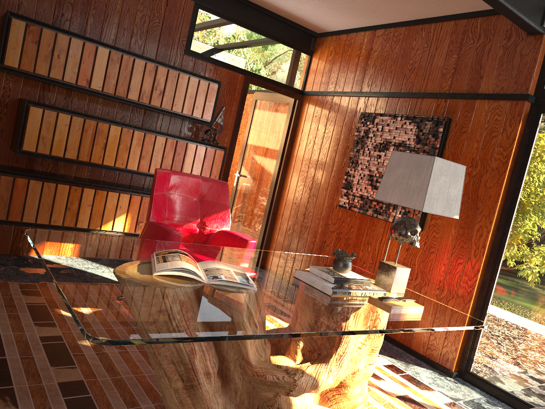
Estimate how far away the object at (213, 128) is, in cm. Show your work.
Edges: (224, 106), (214, 143)
Actual size: about 35.0 cm
Size in pixels = sqrt((224 - 214)^2 + (143 - 106)^2) = 38 px
Focal length: about 470 px
Distance = focal length * actual size / size in pixels = 470 * 35.0 / 38 = 432.9 cm
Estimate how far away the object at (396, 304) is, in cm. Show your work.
Edges: (371, 303), (423, 306)
Actual size: about 23.9 cm
Size in pixels = sqrt((423 - 371)^2 + (306 - 303)^2) = 52 px
Distance = focal length * actual size / size in pixels = 470 * 23.9 / 52 = 216.0 cm
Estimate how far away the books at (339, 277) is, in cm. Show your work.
Edges: (309, 270), (371, 283)
Actual size: about 31.3 cm
Size in pixels = sqrt((371 - 309)^2 + (283 - 270)^2) = 63 px
Distance = focal length * actual size / size in pixels = 470 * 31.3 / 63 = 233.5 cm
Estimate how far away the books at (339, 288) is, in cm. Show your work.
Edges: (294, 276), (383, 295)
Actual size: about 45.2 cm
Size in pixels = sqrt((383 - 294)^2 + (295 - 276)^2) = 91 px
Distance = focal length * actual size / size in pixels = 470 * 45.2 / 91 = 233.5 cm
